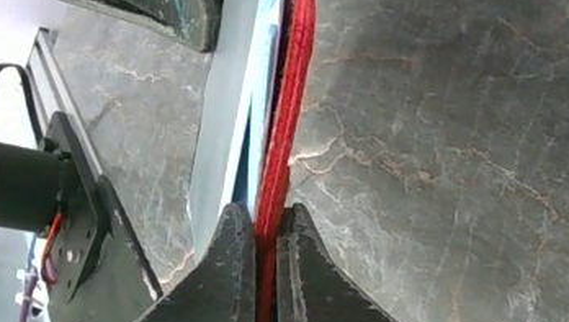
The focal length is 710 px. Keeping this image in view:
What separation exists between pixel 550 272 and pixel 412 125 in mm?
75

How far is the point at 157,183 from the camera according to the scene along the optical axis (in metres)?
0.420

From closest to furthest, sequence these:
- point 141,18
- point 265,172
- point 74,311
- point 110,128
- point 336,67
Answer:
point 265,172 < point 141,18 < point 336,67 < point 74,311 < point 110,128

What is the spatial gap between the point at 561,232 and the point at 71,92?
51.9cm

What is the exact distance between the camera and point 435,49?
24.3cm

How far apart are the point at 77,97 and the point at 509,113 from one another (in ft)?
1.526

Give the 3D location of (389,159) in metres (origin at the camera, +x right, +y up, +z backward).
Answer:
(0.037, 0.001, -0.252)

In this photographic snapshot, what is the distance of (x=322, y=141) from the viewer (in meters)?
0.287

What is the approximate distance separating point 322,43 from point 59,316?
12.36 inches

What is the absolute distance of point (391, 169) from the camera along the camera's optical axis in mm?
250

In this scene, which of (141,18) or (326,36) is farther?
(326,36)

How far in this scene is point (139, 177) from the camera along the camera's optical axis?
1.475 ft

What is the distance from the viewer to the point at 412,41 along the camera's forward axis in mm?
253

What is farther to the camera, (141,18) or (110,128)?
(110,128)

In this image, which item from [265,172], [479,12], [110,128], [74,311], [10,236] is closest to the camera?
[265,172]

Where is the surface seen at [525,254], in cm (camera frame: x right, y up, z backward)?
(6.7, -2.6, -19.6)

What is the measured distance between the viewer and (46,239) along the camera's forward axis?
1.775 ft

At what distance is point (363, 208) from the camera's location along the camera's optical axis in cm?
25.8

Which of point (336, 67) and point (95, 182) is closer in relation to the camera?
point (336, 67)

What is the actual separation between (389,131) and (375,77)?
0.083ft

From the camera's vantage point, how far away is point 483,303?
20.5cm

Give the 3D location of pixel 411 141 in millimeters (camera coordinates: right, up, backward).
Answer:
(44, 7, -244)

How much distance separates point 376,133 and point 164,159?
0.193 m
